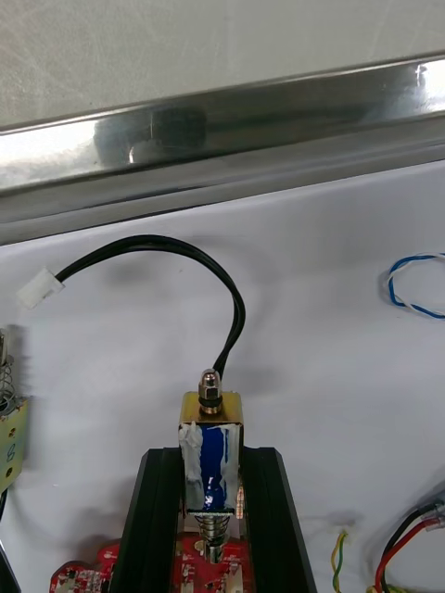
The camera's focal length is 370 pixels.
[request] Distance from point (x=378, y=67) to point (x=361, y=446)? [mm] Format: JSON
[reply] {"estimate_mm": 119}
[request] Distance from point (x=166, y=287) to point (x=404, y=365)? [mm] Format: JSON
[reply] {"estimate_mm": 85}
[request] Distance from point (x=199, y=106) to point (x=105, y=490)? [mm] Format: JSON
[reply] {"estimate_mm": 124}
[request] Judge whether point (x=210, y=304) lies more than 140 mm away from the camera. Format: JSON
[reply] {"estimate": false}
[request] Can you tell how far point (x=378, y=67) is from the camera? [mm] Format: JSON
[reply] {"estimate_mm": 72}
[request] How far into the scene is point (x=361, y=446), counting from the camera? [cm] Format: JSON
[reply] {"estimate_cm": 13.1}
